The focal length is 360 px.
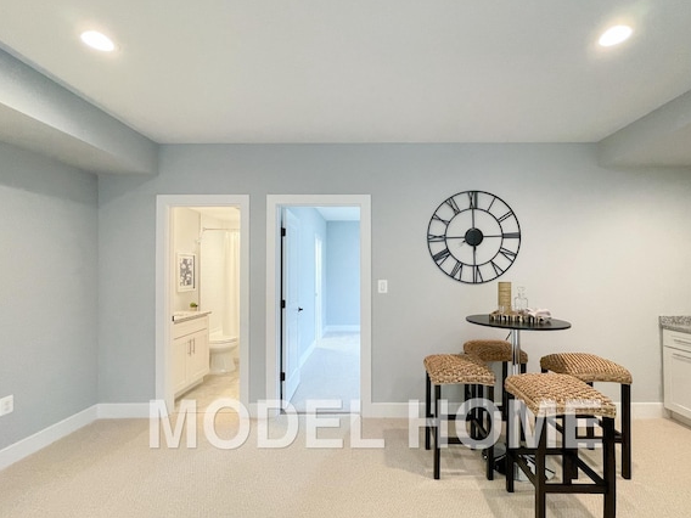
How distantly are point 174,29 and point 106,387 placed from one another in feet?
9.86

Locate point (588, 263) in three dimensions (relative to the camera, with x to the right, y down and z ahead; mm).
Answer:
(2171, 40, 3081)

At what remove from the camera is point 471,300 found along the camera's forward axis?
314 centimetres

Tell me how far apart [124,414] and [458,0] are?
388cm

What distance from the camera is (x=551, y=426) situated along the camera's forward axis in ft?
9.08

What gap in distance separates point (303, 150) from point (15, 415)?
9.46 ft

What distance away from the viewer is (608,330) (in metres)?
3.05

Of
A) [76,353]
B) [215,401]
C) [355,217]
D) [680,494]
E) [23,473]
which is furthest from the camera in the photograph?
[355,217]

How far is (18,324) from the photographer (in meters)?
2.59

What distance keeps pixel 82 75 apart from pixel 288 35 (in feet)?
4.32

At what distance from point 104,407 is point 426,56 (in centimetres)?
377

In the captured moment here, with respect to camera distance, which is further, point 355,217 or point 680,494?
point 355,217

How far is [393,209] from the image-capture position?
322 cm

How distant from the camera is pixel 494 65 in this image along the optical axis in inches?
77.7

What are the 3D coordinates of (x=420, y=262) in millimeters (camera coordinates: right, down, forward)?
(682, 30, 3189)

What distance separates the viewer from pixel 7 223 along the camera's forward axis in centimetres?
253

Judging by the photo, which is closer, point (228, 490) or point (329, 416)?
point (228, 490)

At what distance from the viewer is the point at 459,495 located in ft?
6.58

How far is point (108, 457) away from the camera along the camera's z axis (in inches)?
99.8

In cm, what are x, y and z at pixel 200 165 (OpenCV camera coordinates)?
(-131, -84, 332)

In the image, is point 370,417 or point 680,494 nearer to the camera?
point 680,494

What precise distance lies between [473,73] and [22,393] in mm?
3651

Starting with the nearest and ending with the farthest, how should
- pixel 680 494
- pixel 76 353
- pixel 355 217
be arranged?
pixel 680 494, pixel 76 353, pixel 355 217
